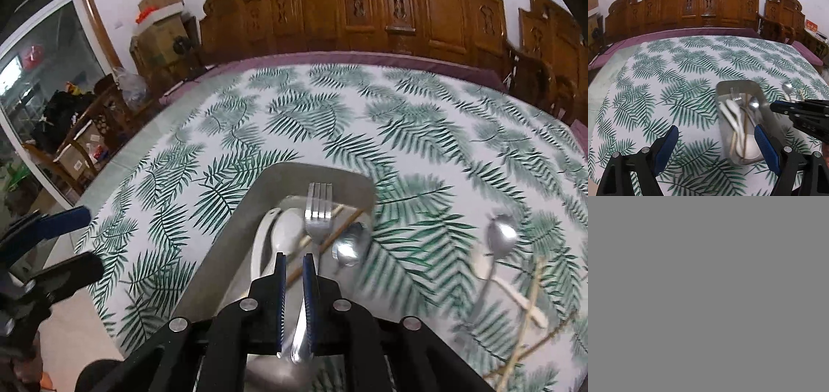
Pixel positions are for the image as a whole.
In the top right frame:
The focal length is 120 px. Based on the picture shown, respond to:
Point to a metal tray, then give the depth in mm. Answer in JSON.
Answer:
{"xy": [762, 95], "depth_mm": 277}

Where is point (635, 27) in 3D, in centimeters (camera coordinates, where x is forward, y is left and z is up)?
(103.1, 92.9, 85.9)

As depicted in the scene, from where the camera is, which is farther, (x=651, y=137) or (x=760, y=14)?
(x=760, y=14)

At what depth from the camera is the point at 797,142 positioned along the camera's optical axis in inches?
9.01

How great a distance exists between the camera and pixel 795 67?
462 mm

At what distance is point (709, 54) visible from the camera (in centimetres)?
48.5

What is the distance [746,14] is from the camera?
1023mm

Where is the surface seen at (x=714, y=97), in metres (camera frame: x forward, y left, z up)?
(0.330, -0.017, 0.001)

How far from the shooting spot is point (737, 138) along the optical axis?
0.800ft

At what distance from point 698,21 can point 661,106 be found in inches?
45.77

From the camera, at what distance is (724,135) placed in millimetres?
253

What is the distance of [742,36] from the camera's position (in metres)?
0.96

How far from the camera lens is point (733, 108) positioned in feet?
0.90

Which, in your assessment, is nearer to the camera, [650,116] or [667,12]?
[650,116]

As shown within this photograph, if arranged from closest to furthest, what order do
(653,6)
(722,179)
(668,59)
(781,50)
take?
1. (722,179)
2. (668,59)
3. (781,50)
4. (653,6)

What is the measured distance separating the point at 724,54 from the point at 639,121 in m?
0.42

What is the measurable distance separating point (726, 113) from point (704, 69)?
8.29 inches

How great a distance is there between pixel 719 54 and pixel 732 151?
40.8 cm
